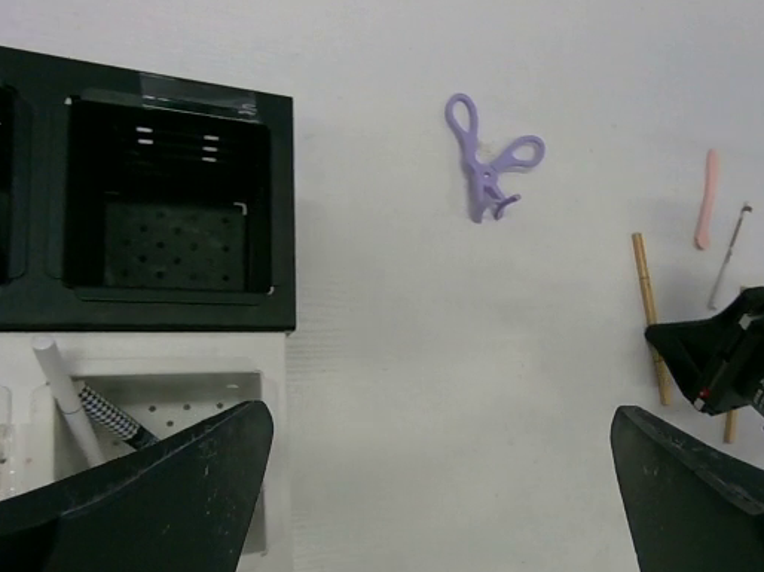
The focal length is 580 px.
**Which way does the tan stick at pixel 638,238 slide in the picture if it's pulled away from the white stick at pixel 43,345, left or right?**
Right.

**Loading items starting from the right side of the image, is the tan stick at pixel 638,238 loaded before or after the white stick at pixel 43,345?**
Before.

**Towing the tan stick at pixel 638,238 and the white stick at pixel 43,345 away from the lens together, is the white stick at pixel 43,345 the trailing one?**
Yes.

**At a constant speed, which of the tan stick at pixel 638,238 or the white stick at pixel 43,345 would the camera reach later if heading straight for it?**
The tan stick.

